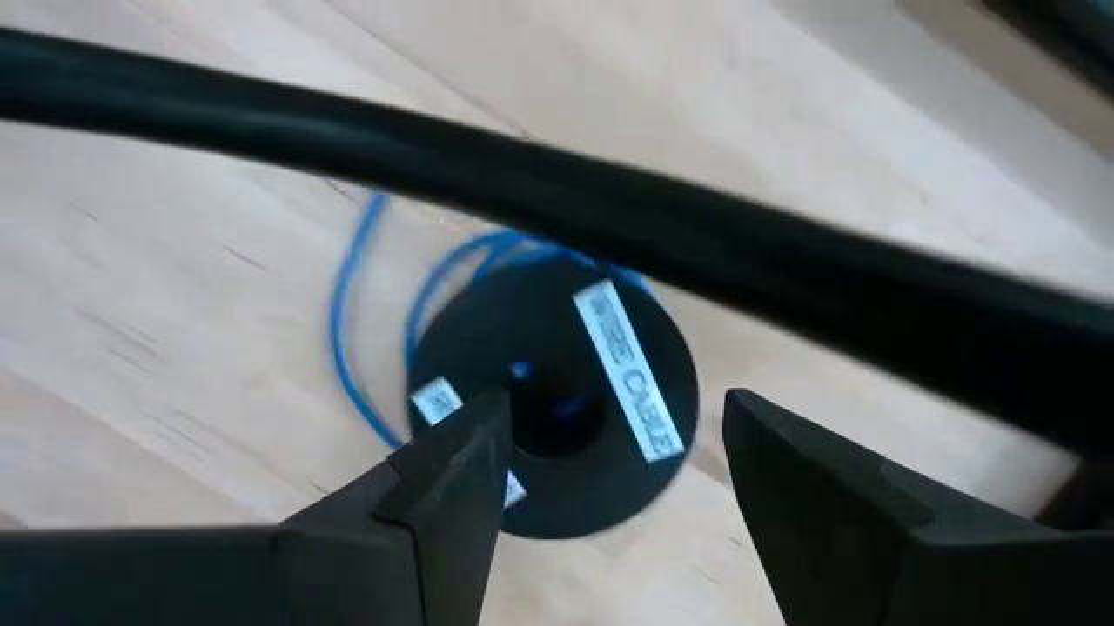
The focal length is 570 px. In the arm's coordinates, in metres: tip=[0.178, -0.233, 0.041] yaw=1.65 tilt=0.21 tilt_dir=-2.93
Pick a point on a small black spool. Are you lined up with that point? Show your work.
Small black spool: at (509, 327)
Where the gripper would land: (610, 355)
Gap right in the picture ~ -0.025 m
Gap up in the picture ~ 0.011 m
Picture right, in the arm's axes = (cos(yaw), sin(yaw)) = (cos(1.65), sin(1.65)) = (-0.079, 0.997)
Picture up, in the arm's axes = (-sin(yaw), cos(yaw)) = (-0.997, -0.079)
Move = gap right * picture right + gap up * picture up = -0.025 * (-0.079, 0.997) + 0.011 * (-0.997, -0.079) = (-0.009, -0.026) m
Goal = tip + move = (0.178, -0.233) + (-0.009, -0.026) = (0.169, -0.259) m
Length of the move = sqrt((-0.009)**2 + (-0.026)**2) = 0.028 m
Lined up (within 0.02 m)? 0.028 >= 0.02, so no
